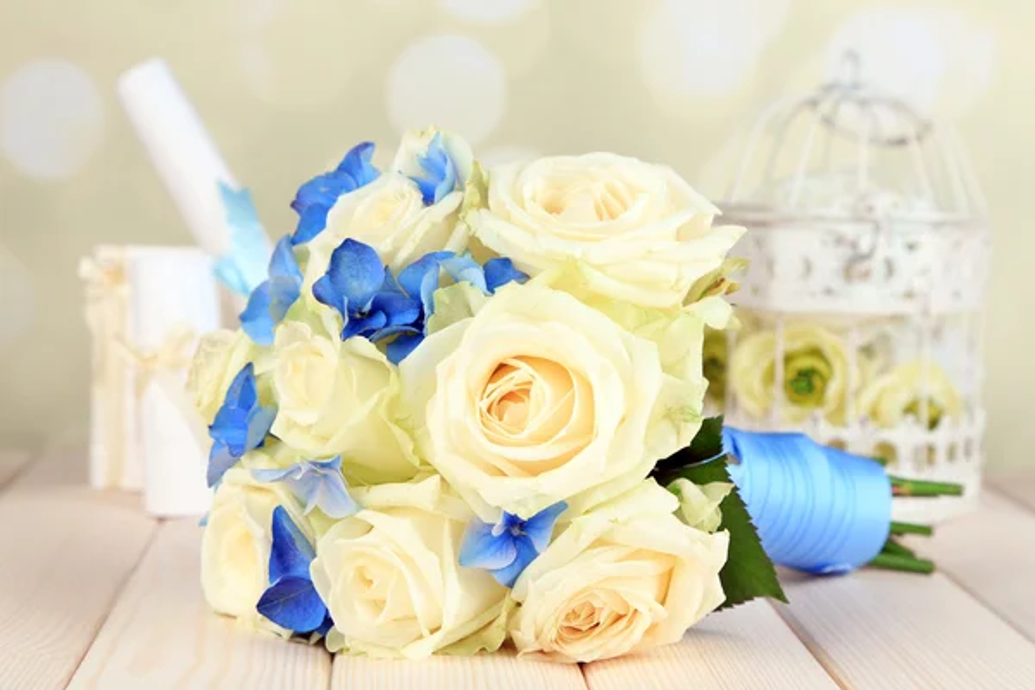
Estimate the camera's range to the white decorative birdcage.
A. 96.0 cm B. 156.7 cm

A.

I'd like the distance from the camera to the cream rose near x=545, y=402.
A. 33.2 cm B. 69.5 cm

B.

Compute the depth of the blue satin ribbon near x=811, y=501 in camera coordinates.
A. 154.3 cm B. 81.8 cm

B.

